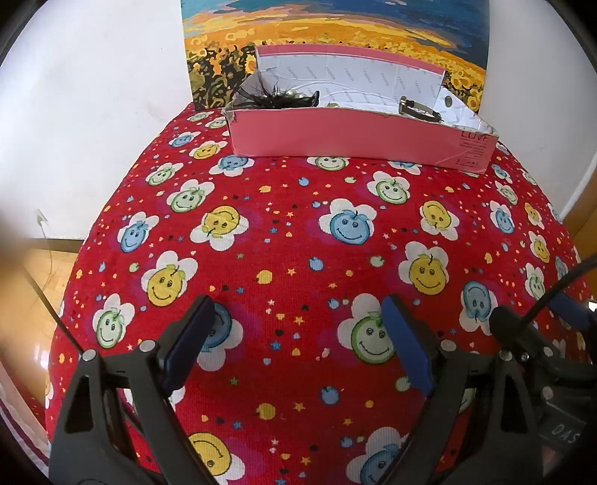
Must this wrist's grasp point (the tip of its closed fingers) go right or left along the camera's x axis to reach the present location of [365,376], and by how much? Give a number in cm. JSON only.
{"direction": "right", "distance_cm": 3.3}

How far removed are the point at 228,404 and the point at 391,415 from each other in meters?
0.077

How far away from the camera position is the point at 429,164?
0.187 meters

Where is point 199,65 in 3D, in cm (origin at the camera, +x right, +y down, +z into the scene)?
(-14.1, -25.7, 24.6)

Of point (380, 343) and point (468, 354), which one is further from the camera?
point (380, 343)

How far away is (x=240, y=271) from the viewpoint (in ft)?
0.424

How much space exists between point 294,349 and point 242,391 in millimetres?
34

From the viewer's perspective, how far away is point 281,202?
161mm

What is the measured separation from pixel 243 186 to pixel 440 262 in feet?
0.500

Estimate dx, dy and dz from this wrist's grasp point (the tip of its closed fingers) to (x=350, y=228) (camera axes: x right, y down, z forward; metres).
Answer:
(0.036, -0.041, 0.015)

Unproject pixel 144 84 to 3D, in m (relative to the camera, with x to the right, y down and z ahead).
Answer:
(-0.285, -0.293, 0.289)

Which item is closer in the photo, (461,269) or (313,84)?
(461,269)

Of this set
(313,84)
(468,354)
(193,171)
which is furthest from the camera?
(313,84)

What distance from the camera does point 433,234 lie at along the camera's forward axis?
0.140 m

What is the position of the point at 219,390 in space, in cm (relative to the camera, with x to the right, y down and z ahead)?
(-3.7, 7.3, 8.8)

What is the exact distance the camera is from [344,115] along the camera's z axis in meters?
0.157

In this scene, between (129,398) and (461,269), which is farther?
(461,269)

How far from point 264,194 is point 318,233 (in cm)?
5.2

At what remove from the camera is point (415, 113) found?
9.31 inches

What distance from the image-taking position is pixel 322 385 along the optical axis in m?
0.089

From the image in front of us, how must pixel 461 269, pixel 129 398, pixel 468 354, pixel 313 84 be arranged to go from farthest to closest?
pixel 313 84 > pixel 461 269 > pixel 129 398 > pixel 468 354

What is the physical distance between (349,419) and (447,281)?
0.320 feet

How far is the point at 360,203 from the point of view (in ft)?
0.519

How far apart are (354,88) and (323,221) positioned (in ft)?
0.817

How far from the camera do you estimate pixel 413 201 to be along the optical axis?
0.522ft

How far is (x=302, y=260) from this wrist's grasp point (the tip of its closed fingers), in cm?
2.2

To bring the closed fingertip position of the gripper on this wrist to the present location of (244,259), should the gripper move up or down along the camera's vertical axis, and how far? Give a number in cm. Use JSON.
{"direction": "up", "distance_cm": 2.3}
